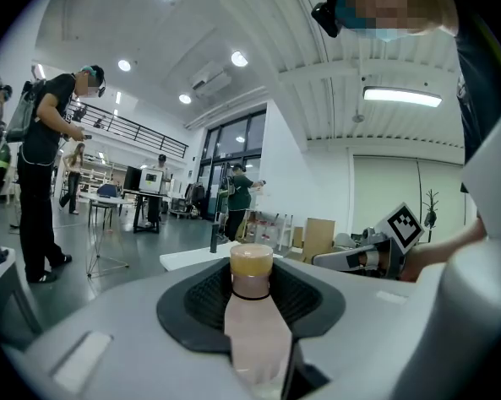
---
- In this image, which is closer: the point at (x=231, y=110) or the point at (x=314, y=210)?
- Comparing how far the point at (x=231, y=110) and the point at (x=314, y=210) are from the camera, the nearer is the point at (x=314, y=210).
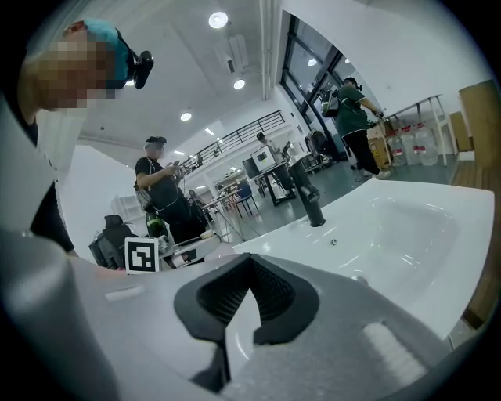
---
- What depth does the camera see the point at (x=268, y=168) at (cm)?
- The estimated depth of the point at (x=268, y=168) from the camera is 231 cm.
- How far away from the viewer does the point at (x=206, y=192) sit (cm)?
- Measured from the camera, the point at (x=206, y=192) is 635 cm away.
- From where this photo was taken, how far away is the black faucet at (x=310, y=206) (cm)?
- The distance from the camera to the black faucet at (x=310, y=206) is 28 cm.
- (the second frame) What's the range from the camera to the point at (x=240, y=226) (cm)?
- The estimated depth of the point at (x=240, y=226) from the camera is 219 cm.
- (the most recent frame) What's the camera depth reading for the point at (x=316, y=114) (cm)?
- The scene depth at the point at (x=316, y=114) is 330 cm.
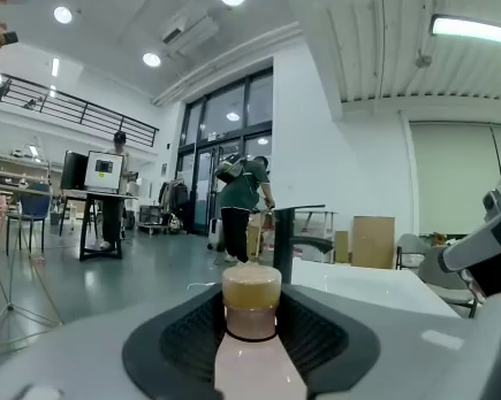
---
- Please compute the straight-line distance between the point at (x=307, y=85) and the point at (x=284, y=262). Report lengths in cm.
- Going straight from the point at (x=307, y=85) to the point at (x=284, y=262) covers 362 cm.
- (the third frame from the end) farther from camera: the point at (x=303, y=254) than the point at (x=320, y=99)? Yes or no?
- Yes.
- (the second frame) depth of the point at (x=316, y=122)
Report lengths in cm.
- The distance between the lens and the point at (x=316, y=122) is 358 cm.
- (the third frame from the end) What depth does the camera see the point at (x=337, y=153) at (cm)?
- Measured from the camera, the point at (x=337, y=153) is 247 cm away.
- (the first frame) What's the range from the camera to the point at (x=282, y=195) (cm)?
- The range from the camera to the point at (x=282, y=195) is 309 cm.
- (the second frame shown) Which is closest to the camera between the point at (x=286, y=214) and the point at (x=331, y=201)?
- From the camera's viewpoint, the closer of the point at (x=286, y=214) and the point at (x=331, y=201) is the point at (x=331, y=201).
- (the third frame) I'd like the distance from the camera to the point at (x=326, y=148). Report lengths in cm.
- The image puts the point at (x=326, y=148) at a depth of 266 cm.
